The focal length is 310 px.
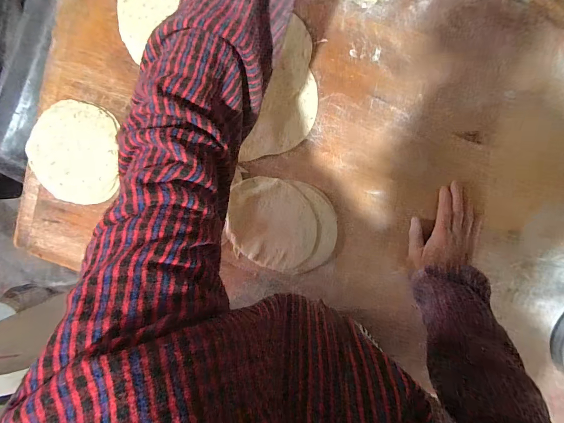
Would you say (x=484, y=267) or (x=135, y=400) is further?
(x=484, y=267)

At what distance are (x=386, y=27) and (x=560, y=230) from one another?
416 millimetres

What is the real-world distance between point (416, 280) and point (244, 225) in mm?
286

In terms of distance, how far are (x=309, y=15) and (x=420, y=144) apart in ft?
0.853

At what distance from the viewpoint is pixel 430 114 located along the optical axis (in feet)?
1.559

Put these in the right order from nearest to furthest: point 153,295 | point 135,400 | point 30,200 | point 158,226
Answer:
point 135,400 < point 153,295 < point 158,226 < point 30,200

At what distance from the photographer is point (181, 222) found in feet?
0.678

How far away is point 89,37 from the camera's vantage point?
50.4cm

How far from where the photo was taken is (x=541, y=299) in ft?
1.634

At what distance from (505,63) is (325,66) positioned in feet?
0.876

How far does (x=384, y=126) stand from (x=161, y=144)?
36.4 centimetres

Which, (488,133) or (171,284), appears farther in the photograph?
(488,133)

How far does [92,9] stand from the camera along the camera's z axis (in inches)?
19.53

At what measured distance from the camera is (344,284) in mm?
515

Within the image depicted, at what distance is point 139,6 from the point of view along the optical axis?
47.5cm

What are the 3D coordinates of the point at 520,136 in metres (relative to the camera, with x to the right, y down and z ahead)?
(0.366, -0.116, 0.471)

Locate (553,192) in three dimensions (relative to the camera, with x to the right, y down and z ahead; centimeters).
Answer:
(42.3, -3.0, 47.7)

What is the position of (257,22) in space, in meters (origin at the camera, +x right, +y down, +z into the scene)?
(-0.022, -0.167, 0.272)

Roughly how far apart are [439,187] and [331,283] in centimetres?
23.2

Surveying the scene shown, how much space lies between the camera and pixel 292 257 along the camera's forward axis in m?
0.510

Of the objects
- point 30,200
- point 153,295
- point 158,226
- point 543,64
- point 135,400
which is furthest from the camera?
point 30,200

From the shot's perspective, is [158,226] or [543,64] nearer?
[158,226]

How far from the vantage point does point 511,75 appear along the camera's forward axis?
1.514 ft
